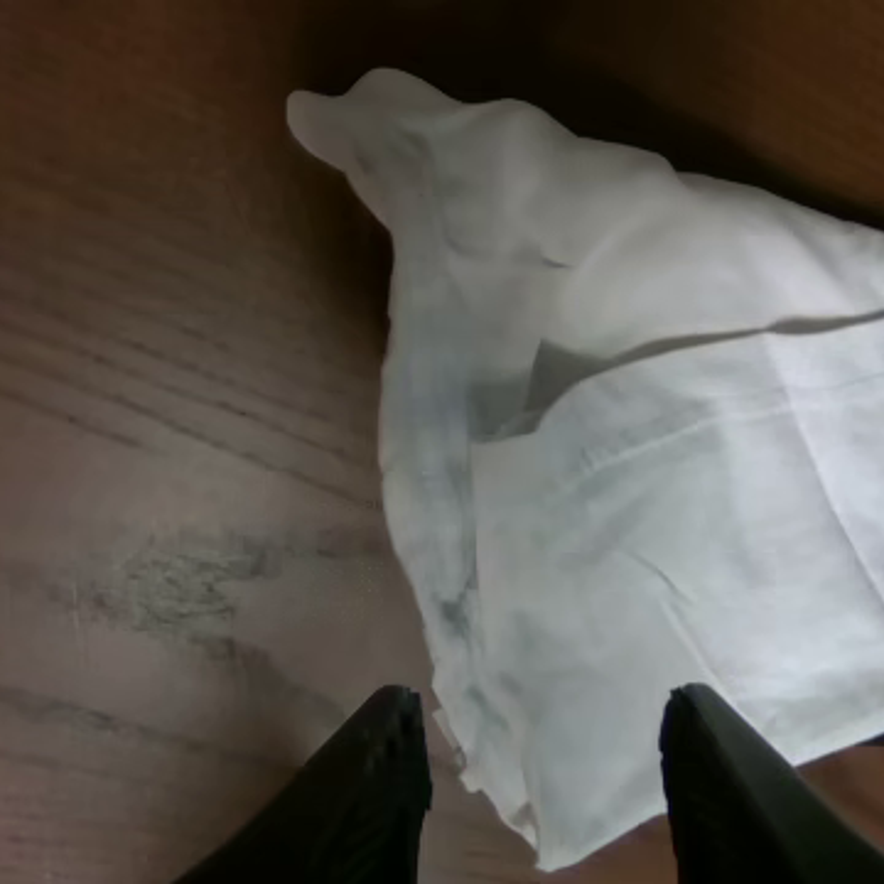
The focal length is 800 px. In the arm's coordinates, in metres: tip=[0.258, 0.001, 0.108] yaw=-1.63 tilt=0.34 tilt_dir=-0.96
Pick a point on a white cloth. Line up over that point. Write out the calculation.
White cloth: at (755, 507)
Spot straight below the gripper: (430, 484)
Gap right in the picture ≈ 0.083 m
Gap up in the picture ≈ -0.010 m
Picture right, in the arm's axes = (cos(yaw), sin(yaw)) = (cos(-1.63), sin(-1.63)) = (-0.059, -0.998)
Picture up, in the arm's axes = (-sin(yaw), cos(yaw)) = (0.998, -0.059)
Move = gap right × picture right + gap up × picture up = 0.083 × (-0.059, -0.998) + (-0.010) × (0.998, -0.059) = (-0.015, -0.082) m
Goal = tip + move = (0.258, 0.001) + (-0.015, -0.082) = (0.243, -0.081) m
Distance to move = √((-0.015)² + (-0.082)²) = 0.083 m
Lined up already (within 0.02 m)? 0.083 ≥ 0.02, so no
